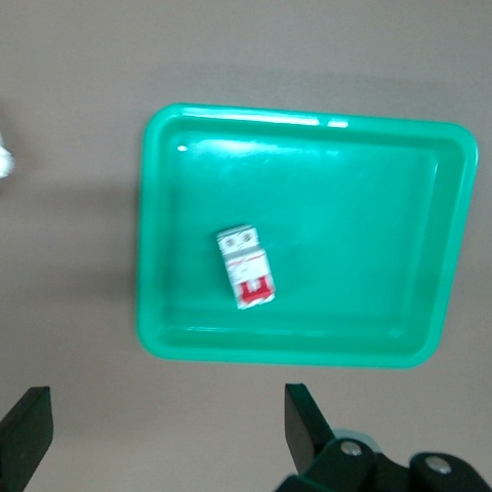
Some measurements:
Should the TCP slide left or right to align with the green tray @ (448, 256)? Right.
How far must you still advance to be level with the green tray? Round it. 25cm.
